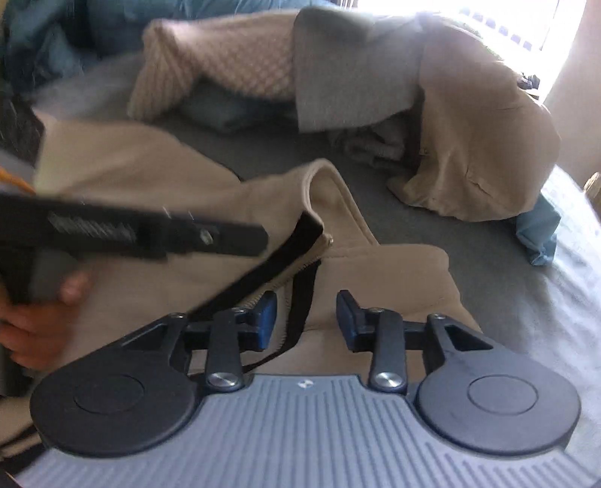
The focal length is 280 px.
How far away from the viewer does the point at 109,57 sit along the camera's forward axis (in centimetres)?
47.8

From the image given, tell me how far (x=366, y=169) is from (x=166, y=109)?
0.878 ft

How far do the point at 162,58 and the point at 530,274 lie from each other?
1.736 ft

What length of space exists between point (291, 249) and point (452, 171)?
0.193 meters

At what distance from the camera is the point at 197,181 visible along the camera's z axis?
22.2 cm

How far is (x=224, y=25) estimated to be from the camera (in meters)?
0.273

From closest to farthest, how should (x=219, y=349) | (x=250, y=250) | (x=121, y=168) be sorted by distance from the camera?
(x=219, y=349) → (x=250, y=250) → (x=121, y=168)

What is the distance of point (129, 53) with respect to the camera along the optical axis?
523mm

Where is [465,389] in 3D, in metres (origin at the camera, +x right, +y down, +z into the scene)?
(0.037, 0.035, 0.051)

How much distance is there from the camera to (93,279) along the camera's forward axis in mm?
144

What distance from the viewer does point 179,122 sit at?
0.312 m

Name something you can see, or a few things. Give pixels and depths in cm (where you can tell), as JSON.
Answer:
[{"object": "bed", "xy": [469, 255], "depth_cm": 26.6}, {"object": "black-edged zipper", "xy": [296, 300]}]

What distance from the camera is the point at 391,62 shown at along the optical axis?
24.3 cm

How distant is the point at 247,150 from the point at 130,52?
0.619 meters

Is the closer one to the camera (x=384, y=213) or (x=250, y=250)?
(x=250, y=250)

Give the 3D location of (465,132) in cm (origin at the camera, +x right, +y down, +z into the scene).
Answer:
(16.0, -10.9, 23.5)

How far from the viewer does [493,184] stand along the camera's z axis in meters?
0.248

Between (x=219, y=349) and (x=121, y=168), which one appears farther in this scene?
(x=121, y=168)
